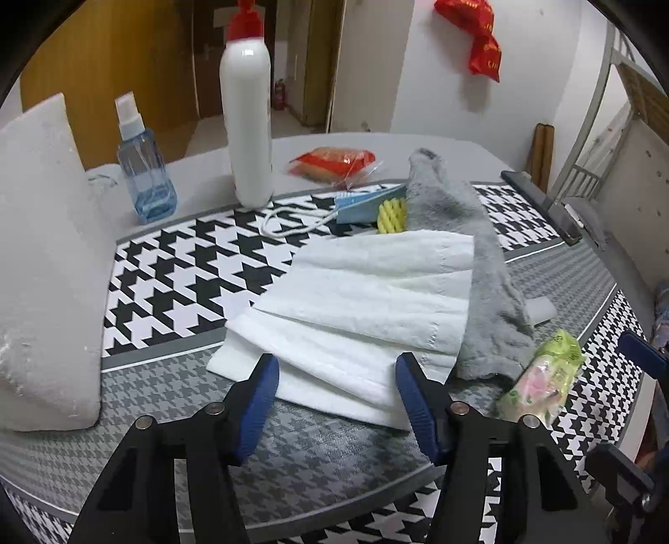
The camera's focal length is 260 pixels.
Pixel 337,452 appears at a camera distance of 0.110 m.
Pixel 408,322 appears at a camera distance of 0.122 m.
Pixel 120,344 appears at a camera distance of 0.126 m.
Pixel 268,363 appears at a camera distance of 0.108 m.
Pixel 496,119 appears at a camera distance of 1.138 m.
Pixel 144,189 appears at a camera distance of 0.172 m.
